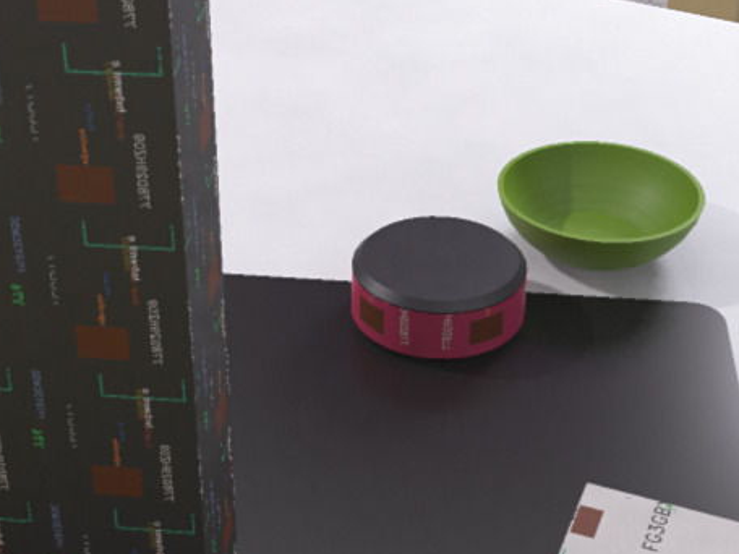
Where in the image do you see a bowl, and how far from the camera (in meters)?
[600,203], 0.796 meters

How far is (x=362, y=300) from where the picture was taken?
26.95 inches

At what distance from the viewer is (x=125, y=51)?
0.39 metres

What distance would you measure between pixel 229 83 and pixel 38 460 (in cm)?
50.2

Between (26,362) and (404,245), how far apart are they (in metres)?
0.28

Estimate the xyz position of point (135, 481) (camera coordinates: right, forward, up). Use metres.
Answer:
(-0.078, 0.474, -0.068)

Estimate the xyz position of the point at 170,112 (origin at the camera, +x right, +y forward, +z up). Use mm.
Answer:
(-55, 398, 46)

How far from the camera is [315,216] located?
79.6cm

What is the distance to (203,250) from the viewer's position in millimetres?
453

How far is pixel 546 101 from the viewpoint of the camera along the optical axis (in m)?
0.92

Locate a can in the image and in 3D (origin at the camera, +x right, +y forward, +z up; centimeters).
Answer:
(438, 289), at (3.2, 67.1, -0.6)

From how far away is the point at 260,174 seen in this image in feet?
2.74

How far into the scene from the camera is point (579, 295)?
731 millimetres

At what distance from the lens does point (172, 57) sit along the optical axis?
389 mm
